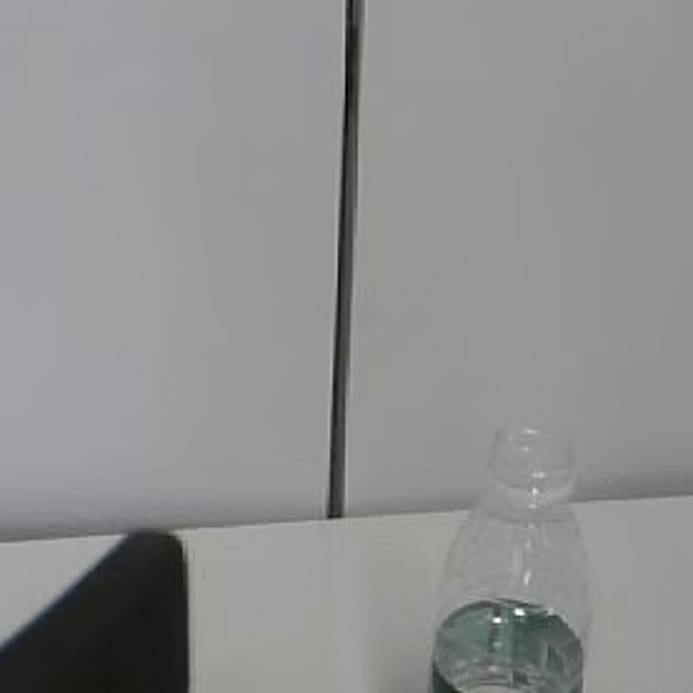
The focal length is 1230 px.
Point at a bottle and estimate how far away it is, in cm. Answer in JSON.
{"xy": [514, 589], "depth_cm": 43.7}
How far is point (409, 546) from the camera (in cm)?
66.5
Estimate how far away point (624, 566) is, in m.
0.662
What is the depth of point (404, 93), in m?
0.609
